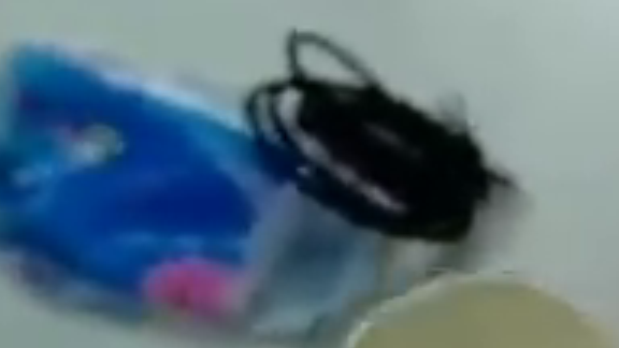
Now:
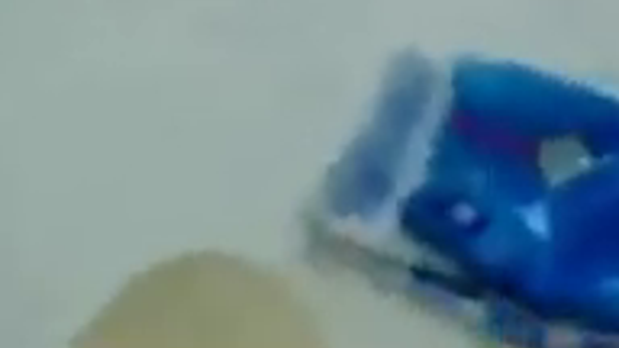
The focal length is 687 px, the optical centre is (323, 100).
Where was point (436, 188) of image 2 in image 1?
[4, 157]
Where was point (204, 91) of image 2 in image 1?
out of view
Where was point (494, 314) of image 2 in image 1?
[26, 268]
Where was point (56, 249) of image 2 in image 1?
out of view
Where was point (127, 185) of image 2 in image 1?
out of view
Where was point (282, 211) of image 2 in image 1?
out of view
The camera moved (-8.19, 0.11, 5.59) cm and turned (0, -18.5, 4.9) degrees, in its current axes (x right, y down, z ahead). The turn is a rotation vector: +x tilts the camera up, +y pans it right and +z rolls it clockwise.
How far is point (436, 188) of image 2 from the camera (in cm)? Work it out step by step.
Match in image 1: (4, 157)
Lens distortion: too large to triangulate
Depth by eye ≈ 23.9 cm
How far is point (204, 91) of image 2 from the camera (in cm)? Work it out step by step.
Match in image 1: out of view, so can't triangulate
Depth by eye ≈ 36.6 cm
